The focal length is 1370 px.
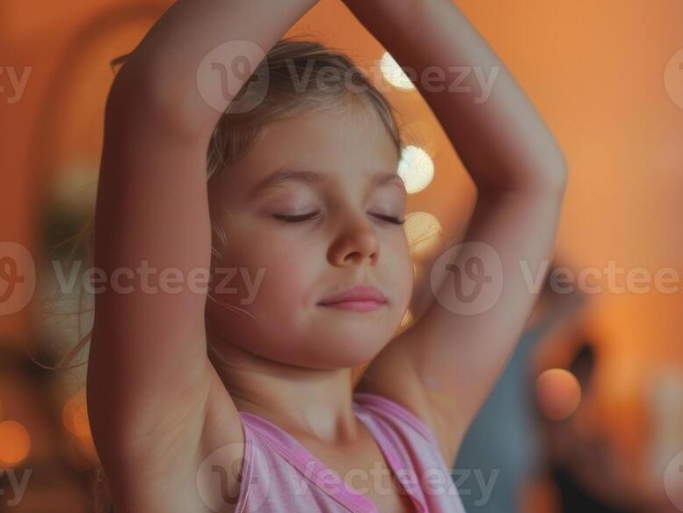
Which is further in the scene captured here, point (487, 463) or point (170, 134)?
point (487, 463)

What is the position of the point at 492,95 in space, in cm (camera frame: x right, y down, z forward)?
(9, -10, 85)

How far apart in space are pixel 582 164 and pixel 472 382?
2757mm

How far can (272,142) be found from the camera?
2.51ft

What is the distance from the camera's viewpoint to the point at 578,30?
11.9 feet

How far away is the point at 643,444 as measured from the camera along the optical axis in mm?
3404

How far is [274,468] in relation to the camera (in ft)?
2.37

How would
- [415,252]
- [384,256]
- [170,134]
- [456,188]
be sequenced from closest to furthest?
[170,134] → [384,256] → [415,252] → [456,188]

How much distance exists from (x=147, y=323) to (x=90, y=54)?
305 centimetres

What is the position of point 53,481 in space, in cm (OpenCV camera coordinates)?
(-72, 57, 347)

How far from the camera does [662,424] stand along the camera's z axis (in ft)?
11.3

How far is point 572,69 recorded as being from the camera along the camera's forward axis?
3604 mm

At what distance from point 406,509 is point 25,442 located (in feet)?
9.49

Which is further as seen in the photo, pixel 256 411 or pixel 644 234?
pixel 644 234

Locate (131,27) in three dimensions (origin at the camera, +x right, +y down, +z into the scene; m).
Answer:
(-0.54, -0.59, 3.57)

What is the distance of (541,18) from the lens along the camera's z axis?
361 centimetres

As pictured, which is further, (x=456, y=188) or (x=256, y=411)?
(x=456, y=188)

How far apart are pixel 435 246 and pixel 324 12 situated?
0.22m

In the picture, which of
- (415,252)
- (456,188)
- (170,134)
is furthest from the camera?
(456,188)

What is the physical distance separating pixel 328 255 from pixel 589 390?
269 centimetres

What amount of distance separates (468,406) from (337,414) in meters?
0.12

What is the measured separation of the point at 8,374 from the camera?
3.54 m

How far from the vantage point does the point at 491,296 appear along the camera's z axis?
873mm
